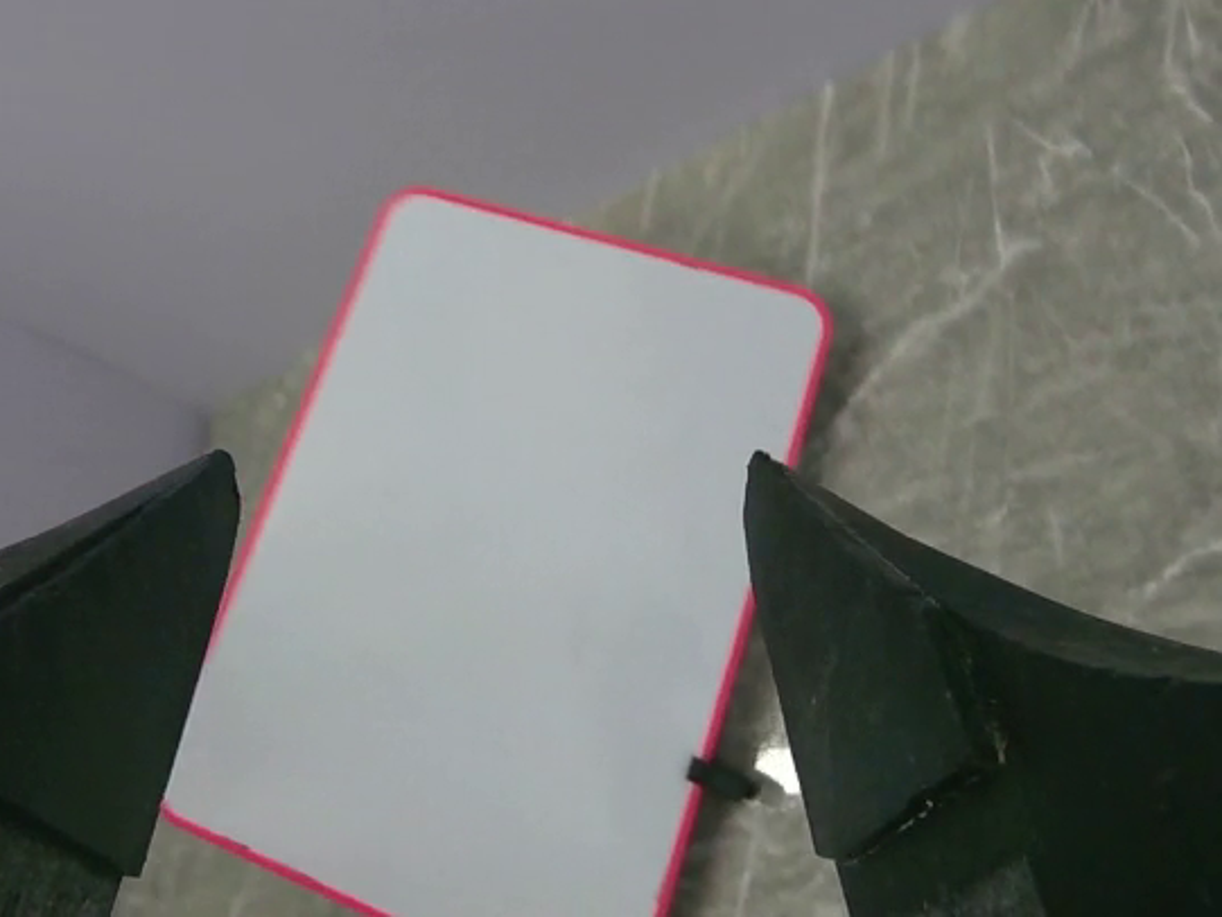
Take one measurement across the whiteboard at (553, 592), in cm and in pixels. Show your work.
Real size: about 29.9 cm
Endpoints: (260, 506), (741, 647)
Size in the image = sqrt((741 - 260)^2 + (647 - 506)^2) = 501 px
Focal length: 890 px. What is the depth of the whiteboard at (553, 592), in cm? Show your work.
Distance = focal length * real size / size in the image = 890 * 29.9 / 501 = 53.1 cm
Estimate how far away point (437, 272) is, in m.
0.570
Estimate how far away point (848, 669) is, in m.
0.101
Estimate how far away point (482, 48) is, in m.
0.638
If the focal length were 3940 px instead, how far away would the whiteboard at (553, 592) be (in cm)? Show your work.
Distance = focal length * real size / size in the image = 3940 * 29.9 / 501 = 235.1 cm
